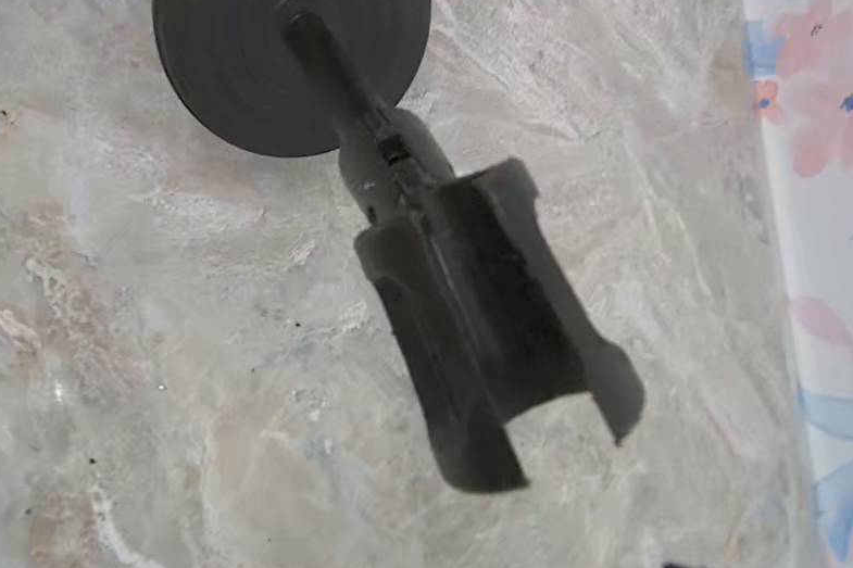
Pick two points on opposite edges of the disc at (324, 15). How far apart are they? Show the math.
Actual size ≈ 10.9 cm
Opposite edges: (154, 29), (429, 7)
Apparent size = √((429 - 154)² + (29 - 7)²) = 276 px
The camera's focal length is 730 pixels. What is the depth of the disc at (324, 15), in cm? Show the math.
Distance from the camera = focal length × actual size / apparent size = 730 × 10.9 / 276 = 28.8 cm
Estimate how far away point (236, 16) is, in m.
0.28
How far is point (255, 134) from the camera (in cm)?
30.0
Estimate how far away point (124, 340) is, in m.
0.32
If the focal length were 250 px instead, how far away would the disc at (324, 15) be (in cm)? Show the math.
Distance from the camera = focal length × actual size / apparent size = 250 × 10.9 / 276 = 9.9 cm
